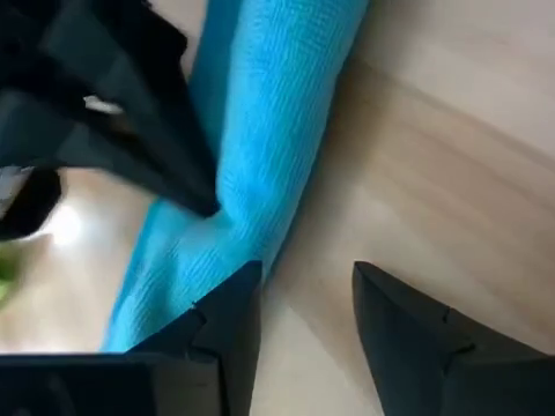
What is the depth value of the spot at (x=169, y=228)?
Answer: 0.142m.
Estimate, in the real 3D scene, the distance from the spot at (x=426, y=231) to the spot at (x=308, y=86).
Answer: 0.051m.
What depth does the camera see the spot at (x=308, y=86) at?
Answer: 0.106m.
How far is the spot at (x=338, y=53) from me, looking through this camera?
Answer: 0.106m.
